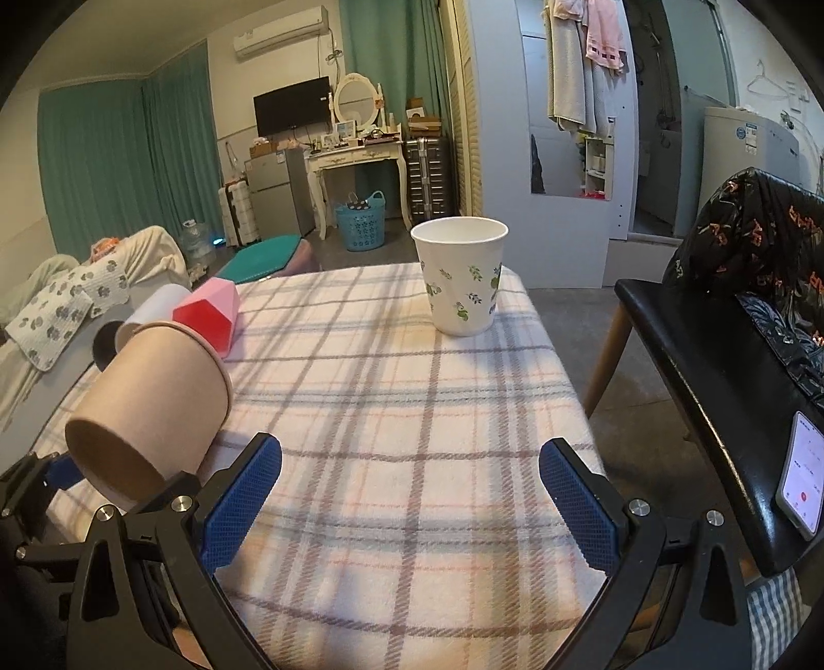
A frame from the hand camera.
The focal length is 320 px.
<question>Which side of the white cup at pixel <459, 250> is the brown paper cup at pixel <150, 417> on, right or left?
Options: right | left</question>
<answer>left</answer>
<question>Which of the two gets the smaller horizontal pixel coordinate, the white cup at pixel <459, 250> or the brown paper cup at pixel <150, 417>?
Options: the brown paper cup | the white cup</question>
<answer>the brown paper cup</answer>
